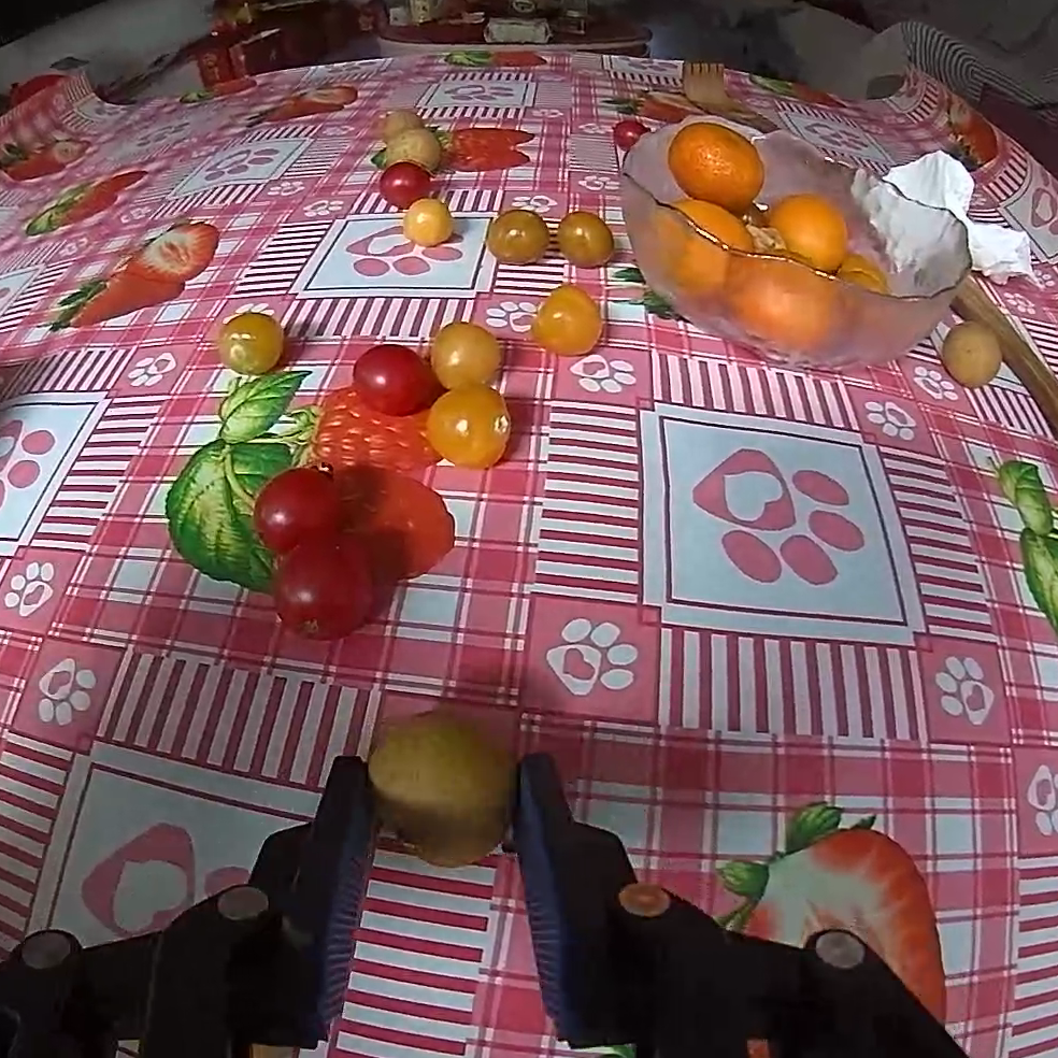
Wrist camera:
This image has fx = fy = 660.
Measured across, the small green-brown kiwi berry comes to twenty-five millimetres.
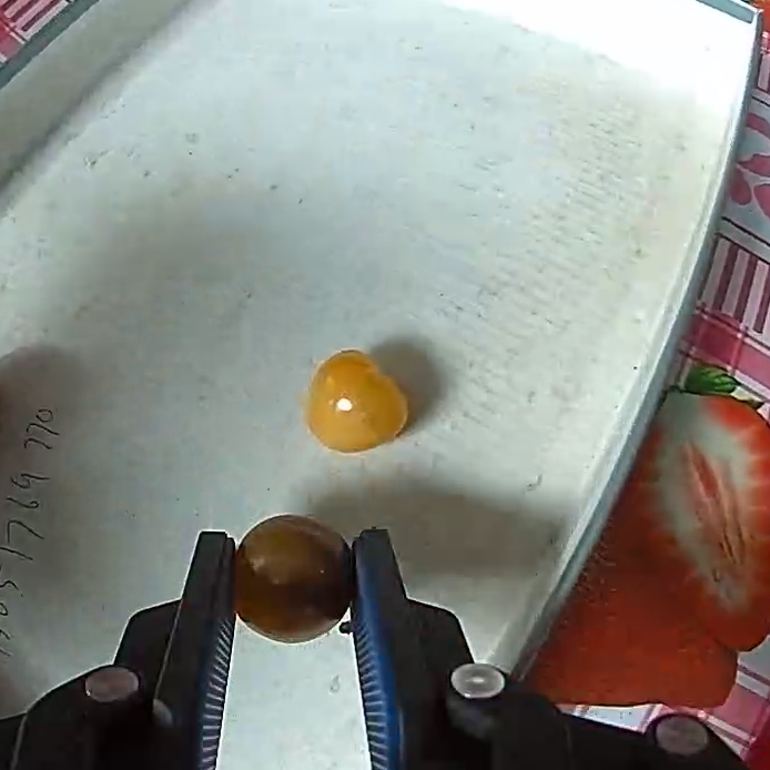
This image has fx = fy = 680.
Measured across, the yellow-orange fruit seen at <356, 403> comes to twenty-one millimetres.
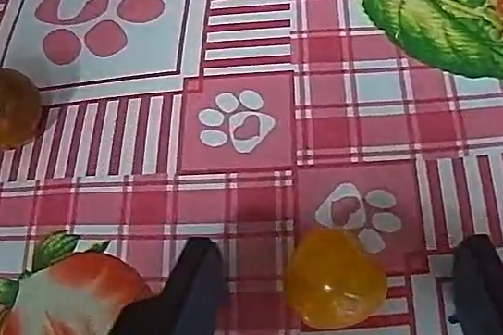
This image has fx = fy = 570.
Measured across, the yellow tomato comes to twenty-one millimetres.
